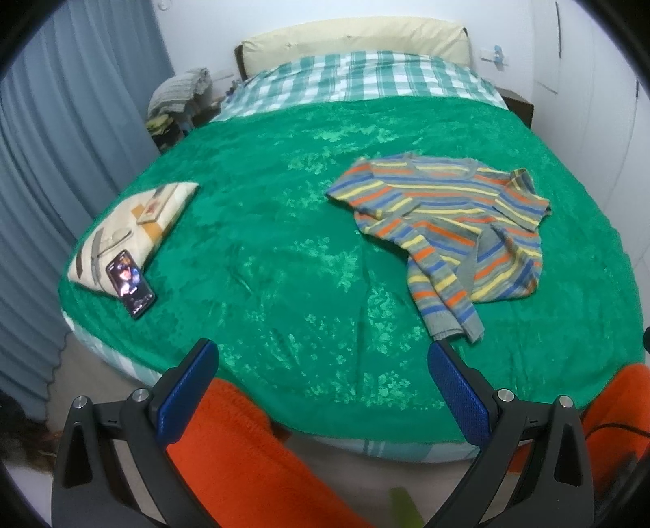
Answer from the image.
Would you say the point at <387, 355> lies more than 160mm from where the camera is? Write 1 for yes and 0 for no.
1
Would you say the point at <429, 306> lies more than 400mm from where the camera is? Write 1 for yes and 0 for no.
0
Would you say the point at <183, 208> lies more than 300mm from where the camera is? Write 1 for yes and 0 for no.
1
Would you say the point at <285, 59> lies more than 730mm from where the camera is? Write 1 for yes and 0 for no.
1
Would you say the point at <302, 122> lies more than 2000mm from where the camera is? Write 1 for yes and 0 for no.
0
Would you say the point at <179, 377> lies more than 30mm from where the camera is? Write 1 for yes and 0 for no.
1
